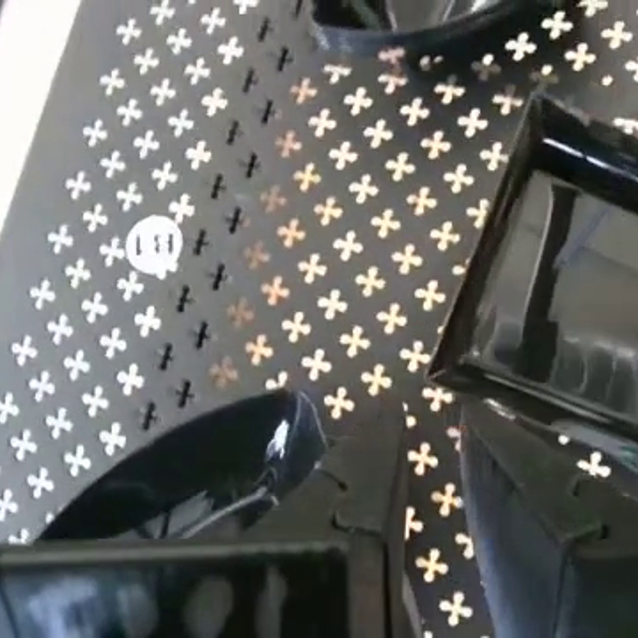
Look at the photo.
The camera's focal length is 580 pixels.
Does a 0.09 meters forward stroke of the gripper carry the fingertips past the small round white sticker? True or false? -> True.
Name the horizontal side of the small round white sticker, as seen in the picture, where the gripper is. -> Right.
